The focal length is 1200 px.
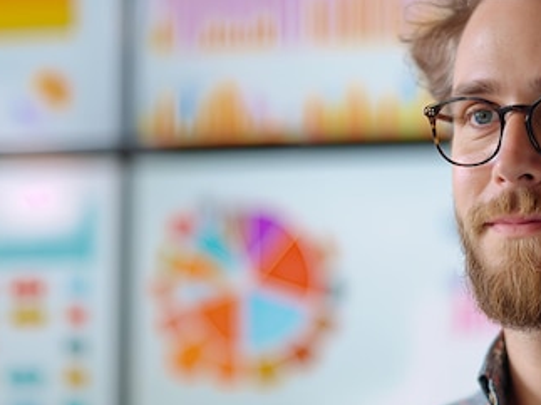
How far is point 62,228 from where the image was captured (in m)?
2.32

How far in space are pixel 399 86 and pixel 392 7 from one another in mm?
146

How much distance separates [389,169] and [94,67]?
23.8 inches

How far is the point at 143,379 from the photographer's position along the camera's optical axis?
2257mm

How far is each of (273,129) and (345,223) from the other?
0.22 m

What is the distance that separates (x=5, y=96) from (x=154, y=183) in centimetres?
35

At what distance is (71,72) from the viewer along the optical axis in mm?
2343

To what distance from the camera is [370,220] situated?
2.17 metres

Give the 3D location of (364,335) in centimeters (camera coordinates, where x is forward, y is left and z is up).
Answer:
(216, -17, -24)

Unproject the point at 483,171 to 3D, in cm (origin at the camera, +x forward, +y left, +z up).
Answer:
(130, -23, 3)

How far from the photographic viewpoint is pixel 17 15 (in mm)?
2380

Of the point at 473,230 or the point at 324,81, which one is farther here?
the point at 324,81

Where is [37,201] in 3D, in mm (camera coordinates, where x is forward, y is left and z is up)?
(2344, 444, 2)

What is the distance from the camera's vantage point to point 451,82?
1475 mm

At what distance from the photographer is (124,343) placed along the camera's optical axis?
2.27m

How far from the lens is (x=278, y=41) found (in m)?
2.25

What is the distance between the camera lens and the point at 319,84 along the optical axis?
223cm

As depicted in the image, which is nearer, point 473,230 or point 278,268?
point 473,230

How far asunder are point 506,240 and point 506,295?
0.19ft

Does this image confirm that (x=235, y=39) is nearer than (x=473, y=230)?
No

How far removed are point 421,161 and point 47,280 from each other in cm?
74
